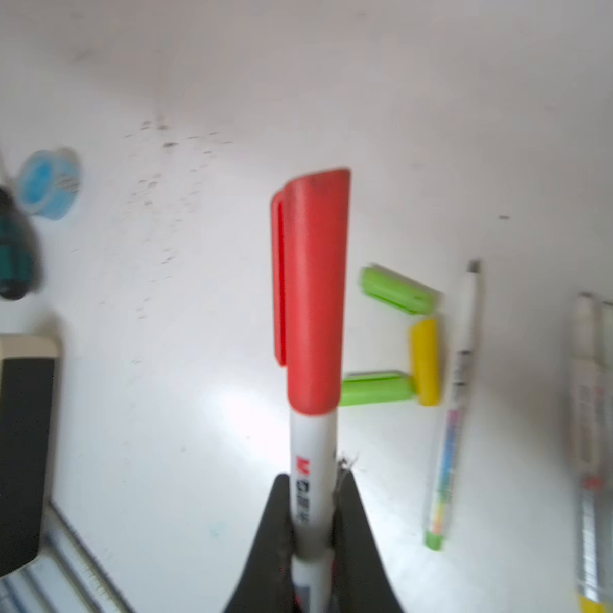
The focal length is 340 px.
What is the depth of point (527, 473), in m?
0.17
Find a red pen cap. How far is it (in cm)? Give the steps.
Pixel: (311, 205)
Opposite edges: (301, 412), (311, 174)
Apparent size = sqrt((311 - 301)^2 + (412 - 174)^2) = 238 px
Actual size ≈ 4.0 cm
Depth = focal length * actual size / apparent size = 340 * 4.0 / 238 = 5.7 cm
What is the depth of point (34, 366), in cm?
25.3
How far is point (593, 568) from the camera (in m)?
0.15
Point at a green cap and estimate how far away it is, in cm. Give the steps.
Pixel: (382, 286)
Opposite edges: (360, 276), (433, 308)
Apparent size = sqrt((433 - 360)^2 + (308 - 276)^2) = 80 px
Actual size ≈ 4.2 cm
Depth = focal length * actual size / apparent size = 340 * 4.2 / 80 = 17.9 cm
